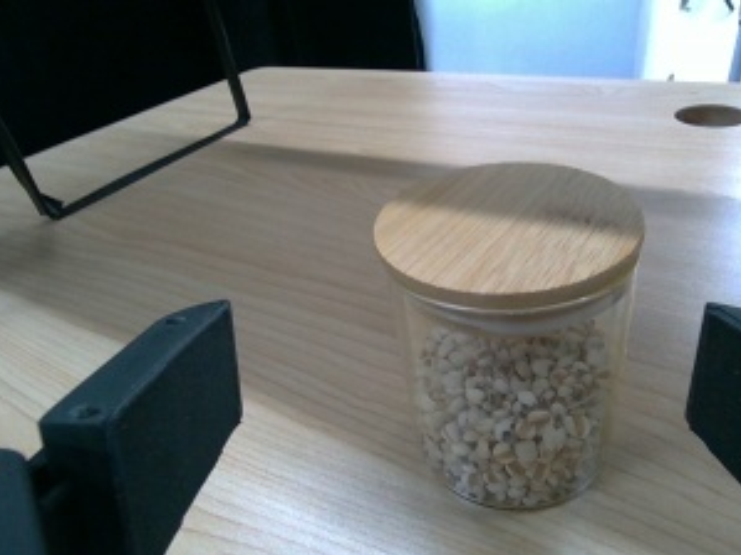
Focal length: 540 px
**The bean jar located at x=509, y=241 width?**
57 millimetres

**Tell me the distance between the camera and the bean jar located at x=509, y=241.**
128 millimetres

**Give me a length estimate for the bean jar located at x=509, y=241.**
101 millimetres

